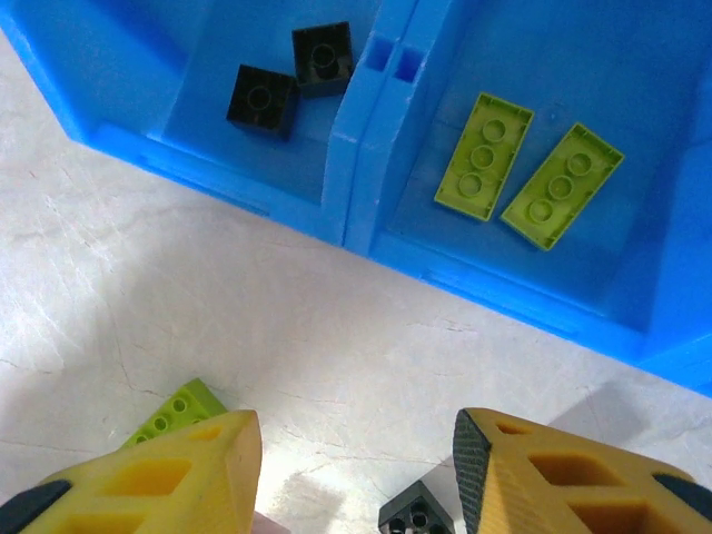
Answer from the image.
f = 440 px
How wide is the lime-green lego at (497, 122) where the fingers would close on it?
1.2 in.

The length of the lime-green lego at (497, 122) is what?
2.5 in.

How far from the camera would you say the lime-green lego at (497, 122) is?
9.4 in.

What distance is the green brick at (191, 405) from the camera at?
9.9 in.

